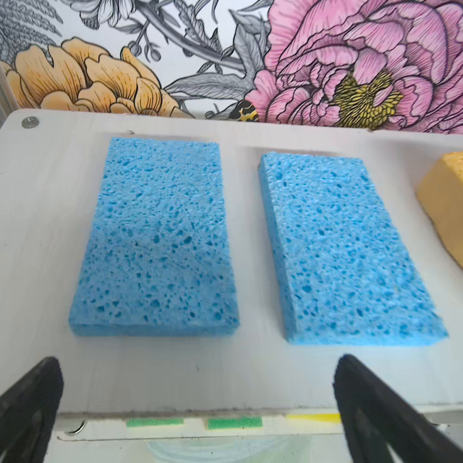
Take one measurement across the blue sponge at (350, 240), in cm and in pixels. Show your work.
Physical size ≈ 12.0 cm
Endpoints: (337, 157), (368, 344)
Apparent size = √((368 - 337)² + (344 - 157)²) = 190 px
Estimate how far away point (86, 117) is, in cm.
23.3
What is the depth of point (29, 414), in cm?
8.2
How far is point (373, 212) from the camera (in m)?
0.18
